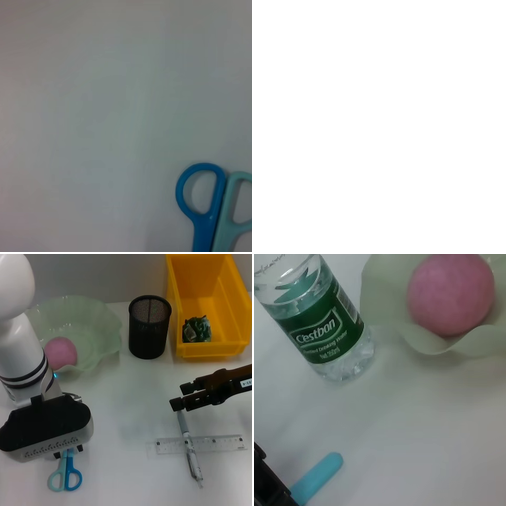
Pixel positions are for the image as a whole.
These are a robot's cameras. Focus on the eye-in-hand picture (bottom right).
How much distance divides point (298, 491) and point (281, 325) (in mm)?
126

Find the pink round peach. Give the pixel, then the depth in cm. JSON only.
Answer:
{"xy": [452, 289], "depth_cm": 37.4}

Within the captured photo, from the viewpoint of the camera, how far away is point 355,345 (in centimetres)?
41.9

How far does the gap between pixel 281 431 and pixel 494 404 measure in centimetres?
17.8

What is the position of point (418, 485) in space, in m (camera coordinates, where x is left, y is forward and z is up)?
(-0.024, 0.339, -0.067)

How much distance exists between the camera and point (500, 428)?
1.119 feet

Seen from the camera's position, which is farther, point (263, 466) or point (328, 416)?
point (328, 416)

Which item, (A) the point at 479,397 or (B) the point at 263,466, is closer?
(B) the point at 263,466

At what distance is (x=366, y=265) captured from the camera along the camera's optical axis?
0.438 meters

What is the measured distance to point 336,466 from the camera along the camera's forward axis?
1.236ft

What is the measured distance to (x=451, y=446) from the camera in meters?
0.348

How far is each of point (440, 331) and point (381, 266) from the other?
0.087 m

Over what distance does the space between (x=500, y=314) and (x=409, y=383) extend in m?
0.085

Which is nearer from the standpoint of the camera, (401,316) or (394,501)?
(394,501)

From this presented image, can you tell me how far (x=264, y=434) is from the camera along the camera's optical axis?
441 mm

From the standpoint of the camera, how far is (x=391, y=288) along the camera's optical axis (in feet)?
1.419

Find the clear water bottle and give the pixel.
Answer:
[301,301]

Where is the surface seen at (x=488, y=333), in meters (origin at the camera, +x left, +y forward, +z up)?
(-0.065, 0.321, 0.028)

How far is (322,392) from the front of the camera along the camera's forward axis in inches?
17.48
